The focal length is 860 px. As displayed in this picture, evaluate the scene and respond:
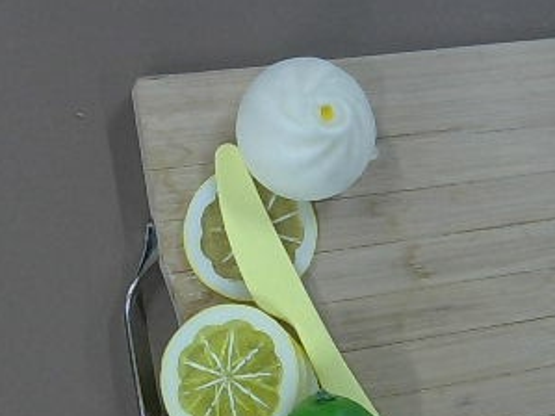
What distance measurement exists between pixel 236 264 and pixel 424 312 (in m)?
0.09

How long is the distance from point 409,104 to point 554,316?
12.0cm

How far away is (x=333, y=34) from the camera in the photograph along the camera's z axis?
0.41 metres

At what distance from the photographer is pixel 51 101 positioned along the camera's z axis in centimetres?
38.0

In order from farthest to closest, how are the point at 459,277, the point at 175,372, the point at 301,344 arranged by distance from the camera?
1. the point at 459,277
2. the point at 301,344
3. the point at 175,372

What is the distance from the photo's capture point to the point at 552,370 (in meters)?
0.40

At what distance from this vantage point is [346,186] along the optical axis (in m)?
0.37

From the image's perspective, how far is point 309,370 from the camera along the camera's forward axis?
0.36 meters

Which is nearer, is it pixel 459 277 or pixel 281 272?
pixel 281 272

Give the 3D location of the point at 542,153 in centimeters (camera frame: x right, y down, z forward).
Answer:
(12.6, -2.6, 41.6)

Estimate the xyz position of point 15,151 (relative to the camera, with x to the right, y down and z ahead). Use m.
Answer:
(-0.112, -0.024, 0.372)

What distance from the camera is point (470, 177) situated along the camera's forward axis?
40.5 centimetres

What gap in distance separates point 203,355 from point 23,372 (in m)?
0.08

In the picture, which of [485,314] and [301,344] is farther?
[485,314]

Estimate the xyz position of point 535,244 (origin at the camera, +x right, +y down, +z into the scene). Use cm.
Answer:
(12.1, 1.7, 40.7)

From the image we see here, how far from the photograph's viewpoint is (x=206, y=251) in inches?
14.41

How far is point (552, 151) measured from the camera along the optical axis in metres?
0.42

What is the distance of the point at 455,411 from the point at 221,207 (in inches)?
5.53

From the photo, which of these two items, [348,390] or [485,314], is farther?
[485,314]

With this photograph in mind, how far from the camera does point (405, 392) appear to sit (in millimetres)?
382

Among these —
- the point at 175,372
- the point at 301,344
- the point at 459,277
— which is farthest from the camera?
the point at 459,277

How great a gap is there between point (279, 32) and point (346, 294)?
0.13m

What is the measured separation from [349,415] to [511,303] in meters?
0.11
